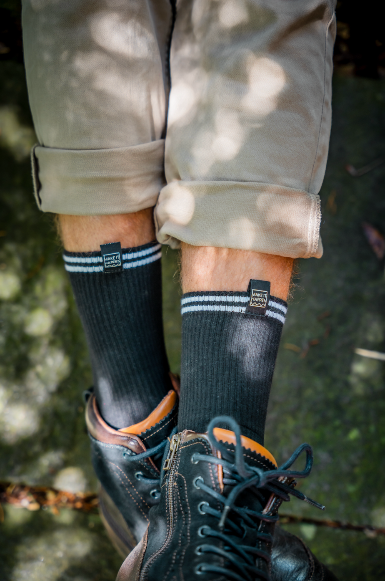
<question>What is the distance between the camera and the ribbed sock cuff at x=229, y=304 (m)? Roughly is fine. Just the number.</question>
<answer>0.44</answer>
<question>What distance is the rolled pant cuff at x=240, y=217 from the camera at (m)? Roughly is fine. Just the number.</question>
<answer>0.42</answer>
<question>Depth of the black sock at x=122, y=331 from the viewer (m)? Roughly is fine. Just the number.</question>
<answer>0.50</answer>
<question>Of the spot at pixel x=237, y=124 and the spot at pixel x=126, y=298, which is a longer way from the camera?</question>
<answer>spot at pixel x=126, y=298</answer>
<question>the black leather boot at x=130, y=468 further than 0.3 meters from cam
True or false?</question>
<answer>True</answer>
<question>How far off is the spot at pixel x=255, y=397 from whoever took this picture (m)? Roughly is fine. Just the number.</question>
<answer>0.44</answer>
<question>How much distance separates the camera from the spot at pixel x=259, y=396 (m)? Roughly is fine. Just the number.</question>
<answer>0.45</answer>
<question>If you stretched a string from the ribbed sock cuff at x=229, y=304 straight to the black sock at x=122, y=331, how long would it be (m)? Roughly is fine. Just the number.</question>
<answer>0.13</answer>
